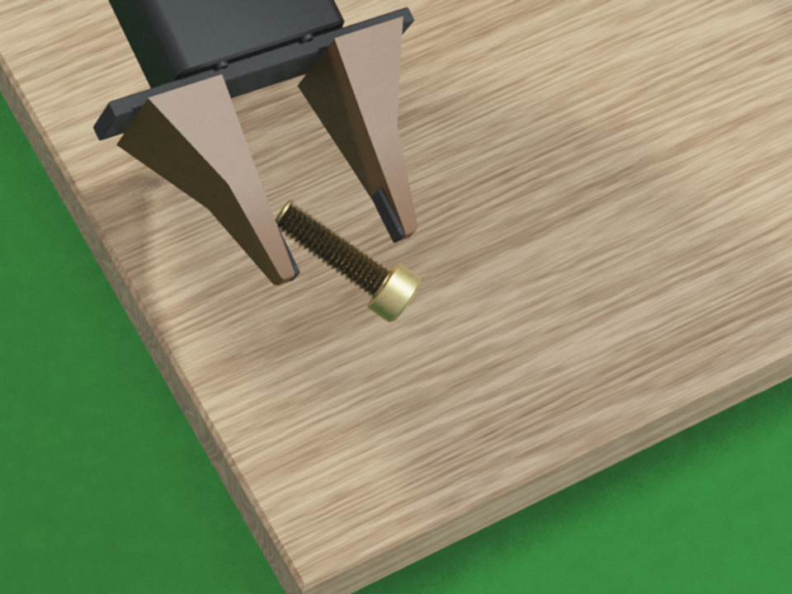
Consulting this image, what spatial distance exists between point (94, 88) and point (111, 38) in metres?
0.03

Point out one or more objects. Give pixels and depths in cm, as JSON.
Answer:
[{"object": "bolt", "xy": [351, 262], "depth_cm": 91.7}]

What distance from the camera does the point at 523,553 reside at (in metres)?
1.91

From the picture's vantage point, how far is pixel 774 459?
1.96 metres

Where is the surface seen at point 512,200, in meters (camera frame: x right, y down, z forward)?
(0.046, -0.038, 1.083)

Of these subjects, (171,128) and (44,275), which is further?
(44,275)

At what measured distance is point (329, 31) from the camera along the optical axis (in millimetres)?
938

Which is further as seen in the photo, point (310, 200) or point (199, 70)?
point (310, 200)

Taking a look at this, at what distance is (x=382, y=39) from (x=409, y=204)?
0.06 meters

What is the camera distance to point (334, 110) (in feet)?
3.09

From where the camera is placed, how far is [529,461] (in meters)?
1.03

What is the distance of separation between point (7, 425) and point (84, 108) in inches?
34.23

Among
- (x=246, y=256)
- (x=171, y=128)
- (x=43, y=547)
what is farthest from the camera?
(x=43, y=547)

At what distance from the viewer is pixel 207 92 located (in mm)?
902

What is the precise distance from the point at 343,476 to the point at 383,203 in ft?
0.45

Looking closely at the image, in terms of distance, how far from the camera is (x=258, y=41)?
92.0 centimetres

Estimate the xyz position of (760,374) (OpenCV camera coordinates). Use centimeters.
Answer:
(14.2, 3.0, 106.3)

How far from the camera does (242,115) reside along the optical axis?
109.4 centimetres
